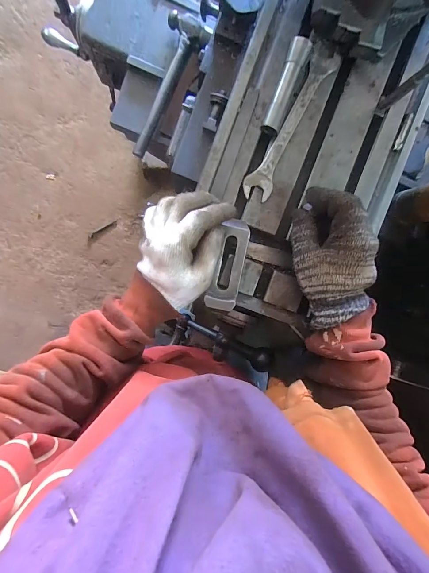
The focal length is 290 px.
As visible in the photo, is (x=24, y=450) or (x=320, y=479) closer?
(x=320, y=479)

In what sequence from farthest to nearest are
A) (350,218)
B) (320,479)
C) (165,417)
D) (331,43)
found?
(331,43) > (350,218) > (165,417) > (320,479)

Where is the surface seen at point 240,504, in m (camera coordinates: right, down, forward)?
(0.015, 0.123, 0.166)

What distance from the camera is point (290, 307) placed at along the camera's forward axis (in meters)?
0.399

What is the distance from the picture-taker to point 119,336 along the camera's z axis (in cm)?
32.4

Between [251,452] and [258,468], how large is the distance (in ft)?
0.040

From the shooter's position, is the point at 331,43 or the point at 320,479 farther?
the point at 331,43

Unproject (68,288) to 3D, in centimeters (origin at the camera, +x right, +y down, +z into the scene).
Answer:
(-60.7, 0.6, 122.0)

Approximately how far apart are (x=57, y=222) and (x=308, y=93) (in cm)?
112.1

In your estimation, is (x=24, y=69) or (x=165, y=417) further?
(x=24, y=69)

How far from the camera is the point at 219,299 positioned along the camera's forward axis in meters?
0.359

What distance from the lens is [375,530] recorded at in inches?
6.84

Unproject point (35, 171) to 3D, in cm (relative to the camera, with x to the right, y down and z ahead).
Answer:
(-70.6, -45.3, 116.0)

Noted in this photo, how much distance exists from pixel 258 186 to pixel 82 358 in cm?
29.1

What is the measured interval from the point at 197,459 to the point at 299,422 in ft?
0.329

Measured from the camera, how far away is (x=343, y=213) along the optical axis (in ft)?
1.026

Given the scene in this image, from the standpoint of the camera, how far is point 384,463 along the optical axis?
0.241 metres

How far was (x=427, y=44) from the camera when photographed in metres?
0.375

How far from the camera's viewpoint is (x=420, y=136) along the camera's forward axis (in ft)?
1.841

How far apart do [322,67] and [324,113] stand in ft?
0.166

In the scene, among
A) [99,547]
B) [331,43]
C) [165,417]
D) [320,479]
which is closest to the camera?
[99,547]

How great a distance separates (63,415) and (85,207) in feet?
3.528

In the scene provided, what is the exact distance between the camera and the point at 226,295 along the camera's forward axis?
36.8cm
